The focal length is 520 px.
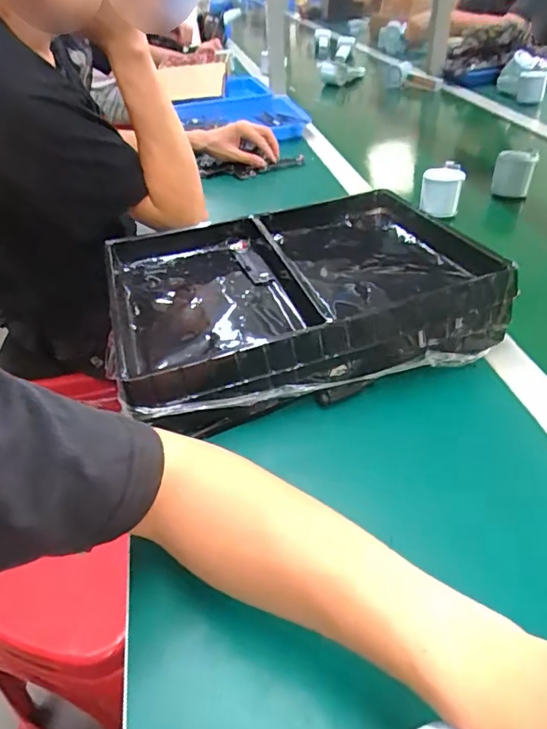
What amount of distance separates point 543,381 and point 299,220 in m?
0.35

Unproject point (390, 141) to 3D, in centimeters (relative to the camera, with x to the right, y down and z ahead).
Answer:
(38.2, -72.7, 169.5)

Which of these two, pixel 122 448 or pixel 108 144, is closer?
pixel 122 448

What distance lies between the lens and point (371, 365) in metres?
0.47

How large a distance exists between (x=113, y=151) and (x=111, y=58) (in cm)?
10.8

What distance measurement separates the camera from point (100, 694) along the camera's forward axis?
603 millimetres

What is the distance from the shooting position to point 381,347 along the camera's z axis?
1.530ft

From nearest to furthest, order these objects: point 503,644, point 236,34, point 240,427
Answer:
point 503,644, point 240,427, point 236,34

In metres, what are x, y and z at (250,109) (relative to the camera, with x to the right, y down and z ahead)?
(-0.055, -0.623, 1.270)

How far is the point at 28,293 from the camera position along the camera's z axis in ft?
2.58

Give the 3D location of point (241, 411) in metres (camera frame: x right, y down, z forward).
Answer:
(-0.028, 0.041, 0.448)

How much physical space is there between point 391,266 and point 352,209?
0.16m

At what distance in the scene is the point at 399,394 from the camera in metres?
0.49

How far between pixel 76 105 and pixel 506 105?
118.8cm

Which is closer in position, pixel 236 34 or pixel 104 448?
pixel 104 448

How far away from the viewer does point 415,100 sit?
58.85 inches

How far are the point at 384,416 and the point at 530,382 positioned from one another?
144 mm

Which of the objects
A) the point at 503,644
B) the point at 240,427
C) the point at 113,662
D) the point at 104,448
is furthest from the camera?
the point at 113,662

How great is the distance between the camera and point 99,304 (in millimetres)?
772

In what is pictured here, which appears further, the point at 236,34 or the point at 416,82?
the point at 236,34

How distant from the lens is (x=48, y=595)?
635 mm

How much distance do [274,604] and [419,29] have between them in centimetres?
199.1

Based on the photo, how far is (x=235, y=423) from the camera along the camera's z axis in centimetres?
46.4
